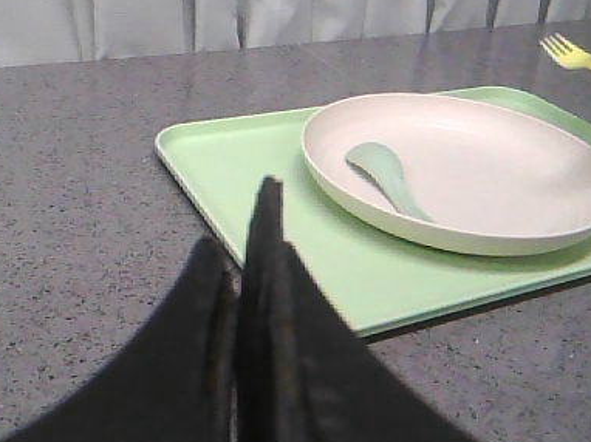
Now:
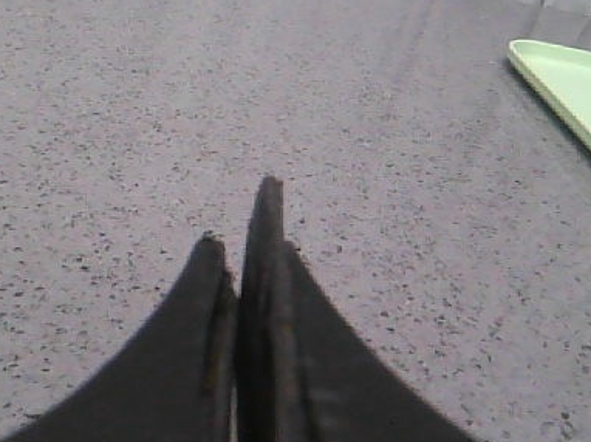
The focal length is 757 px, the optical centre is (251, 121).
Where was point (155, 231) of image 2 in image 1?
out of view
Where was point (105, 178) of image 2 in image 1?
out of view
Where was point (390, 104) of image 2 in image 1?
[41, 271]
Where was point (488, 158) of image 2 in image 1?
[137, 305]
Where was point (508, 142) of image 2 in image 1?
[156, 273]
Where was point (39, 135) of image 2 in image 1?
out of view
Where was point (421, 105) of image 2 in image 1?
[73, 257]
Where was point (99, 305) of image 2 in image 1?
out of view
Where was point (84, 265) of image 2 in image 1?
out of view
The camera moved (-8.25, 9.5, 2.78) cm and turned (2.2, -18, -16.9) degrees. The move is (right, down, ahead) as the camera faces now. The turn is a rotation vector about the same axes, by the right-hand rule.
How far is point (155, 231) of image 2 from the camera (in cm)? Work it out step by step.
Match in image 1: out of view, so can't triangulate
Depth ≈ 26.8 cm
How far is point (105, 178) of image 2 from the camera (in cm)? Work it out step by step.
Match in image 1: out of view, so can't triangulate
Depth ≈ 29.3 cm
